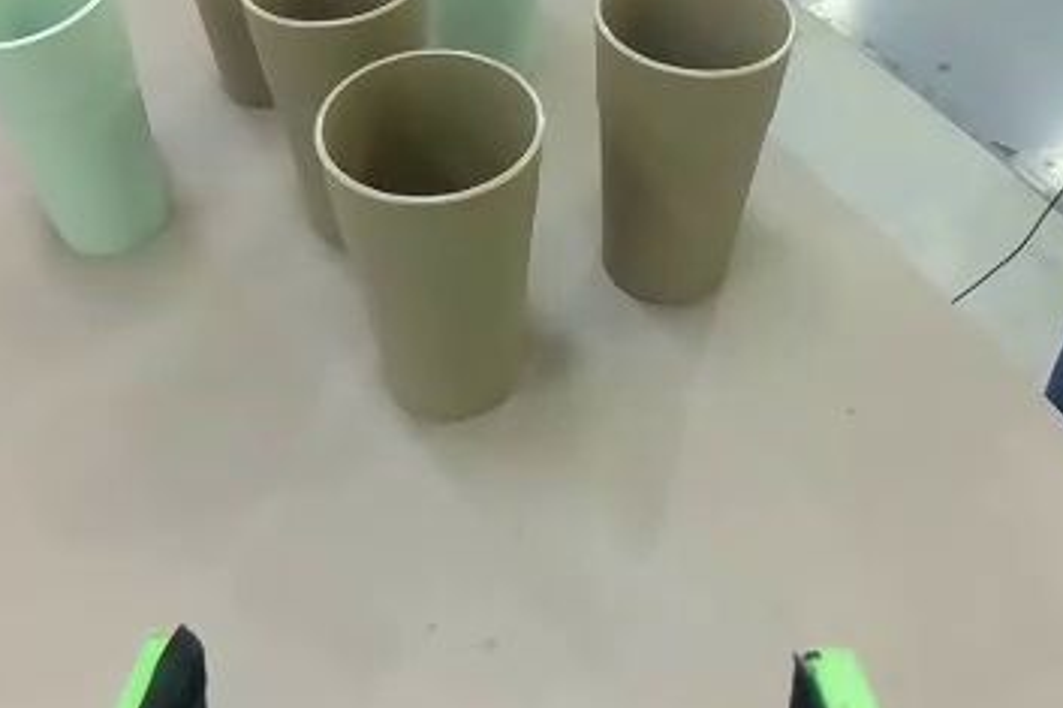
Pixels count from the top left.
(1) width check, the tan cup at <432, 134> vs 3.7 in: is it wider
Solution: No.
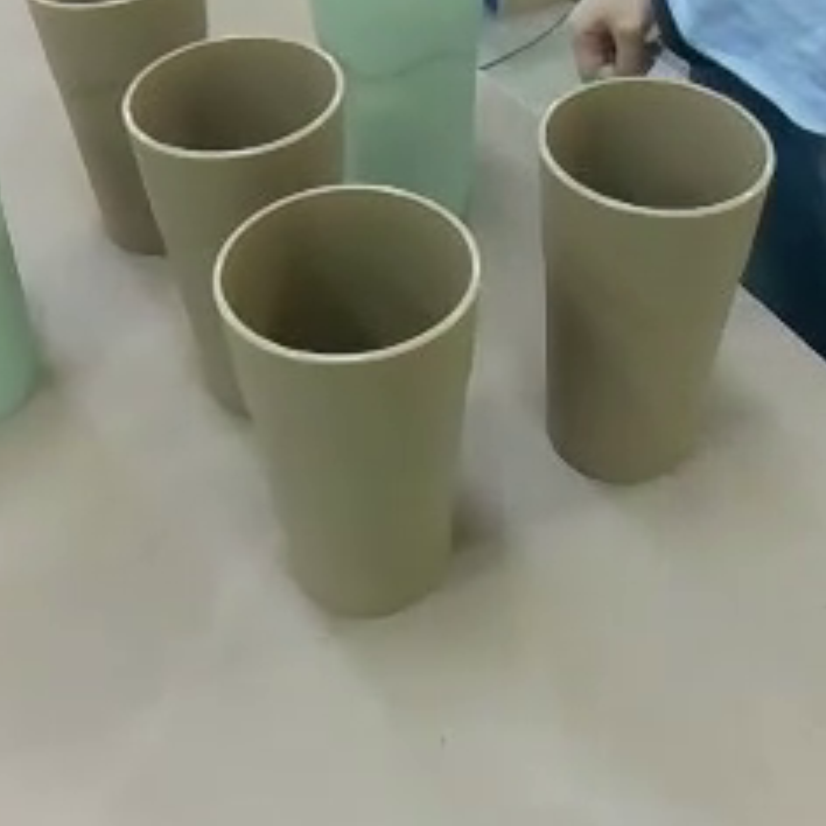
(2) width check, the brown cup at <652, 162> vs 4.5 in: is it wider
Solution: No.
